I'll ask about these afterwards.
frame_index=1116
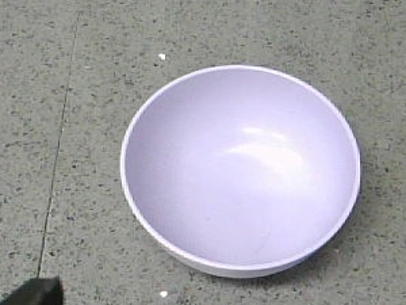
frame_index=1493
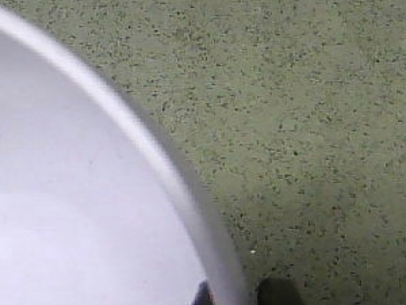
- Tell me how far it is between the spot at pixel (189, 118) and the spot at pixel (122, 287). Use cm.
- 27.9cm.
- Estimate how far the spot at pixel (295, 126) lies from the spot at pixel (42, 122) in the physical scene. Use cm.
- 28.9cm.
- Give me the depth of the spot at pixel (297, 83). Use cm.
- 43.6cm.
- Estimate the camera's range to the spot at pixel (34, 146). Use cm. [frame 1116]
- 44.4cm.
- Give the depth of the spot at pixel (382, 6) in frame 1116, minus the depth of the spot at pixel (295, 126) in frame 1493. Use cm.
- 9.4cm.
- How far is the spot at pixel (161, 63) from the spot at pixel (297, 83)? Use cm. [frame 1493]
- 9.0cm.
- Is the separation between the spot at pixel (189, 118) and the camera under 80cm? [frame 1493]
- Yes.
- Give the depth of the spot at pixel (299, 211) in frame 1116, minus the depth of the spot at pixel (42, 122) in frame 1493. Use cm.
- 25.0cm.
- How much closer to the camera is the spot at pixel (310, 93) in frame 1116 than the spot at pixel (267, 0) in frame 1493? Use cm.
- 7.3cm.
